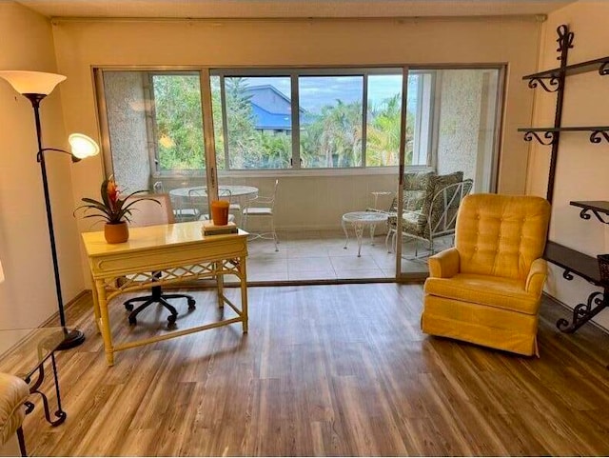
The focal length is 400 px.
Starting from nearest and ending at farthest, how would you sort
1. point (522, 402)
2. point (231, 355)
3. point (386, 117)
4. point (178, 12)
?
point (522, 402) < point (231, 355) < point (178, 12) < point (386, 117)

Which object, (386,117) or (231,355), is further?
(386,117)

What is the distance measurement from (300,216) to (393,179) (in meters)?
1.44

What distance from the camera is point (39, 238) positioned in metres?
3.14

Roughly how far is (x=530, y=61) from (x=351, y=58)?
163 cm

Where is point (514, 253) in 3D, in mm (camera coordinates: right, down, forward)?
(1569, 185, 3000)

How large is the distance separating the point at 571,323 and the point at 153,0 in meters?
4.01

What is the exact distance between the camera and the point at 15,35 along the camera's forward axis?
2893 millimetres

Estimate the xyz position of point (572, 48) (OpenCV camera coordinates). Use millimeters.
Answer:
(2132, -1439, 3193)

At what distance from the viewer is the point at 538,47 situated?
11.9 feet

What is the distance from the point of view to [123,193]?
384 centimetres

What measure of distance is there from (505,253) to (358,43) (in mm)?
2181

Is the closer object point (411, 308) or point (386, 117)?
point (411, 308)

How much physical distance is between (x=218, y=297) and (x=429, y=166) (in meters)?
2.44

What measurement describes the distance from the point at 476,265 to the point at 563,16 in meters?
2.19

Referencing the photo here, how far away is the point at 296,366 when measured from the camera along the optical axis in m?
2.56

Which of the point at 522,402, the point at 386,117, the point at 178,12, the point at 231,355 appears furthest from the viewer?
the point at 386,117

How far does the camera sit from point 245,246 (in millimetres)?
2879

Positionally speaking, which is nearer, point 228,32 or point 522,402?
point 522,402

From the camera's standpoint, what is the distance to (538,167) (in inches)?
147

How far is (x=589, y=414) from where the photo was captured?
208 cm

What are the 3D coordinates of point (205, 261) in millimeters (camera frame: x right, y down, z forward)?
(-683, 222, 2758)

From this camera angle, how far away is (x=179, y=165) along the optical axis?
3.81 metres
